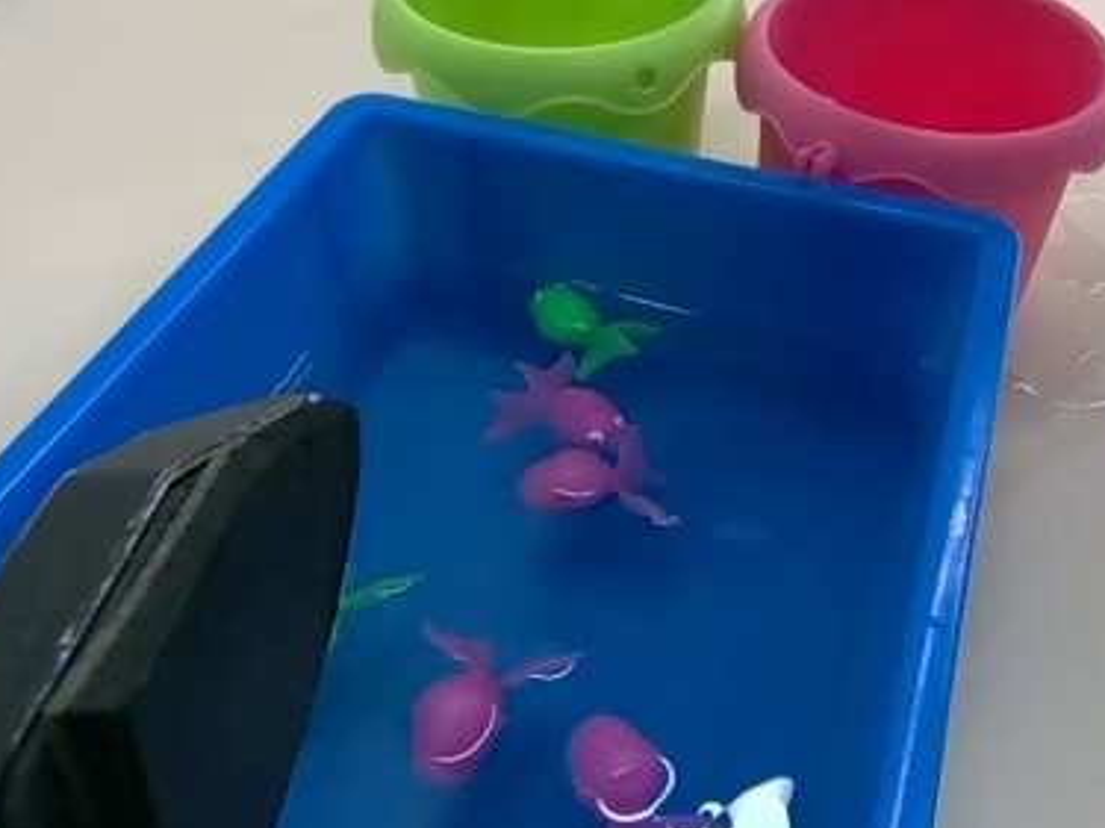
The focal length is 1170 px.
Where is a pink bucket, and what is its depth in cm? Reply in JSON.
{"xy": [929, 78], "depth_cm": 40.7}
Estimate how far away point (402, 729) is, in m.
0.257
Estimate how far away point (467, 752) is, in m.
0.251
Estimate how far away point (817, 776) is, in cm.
25.4
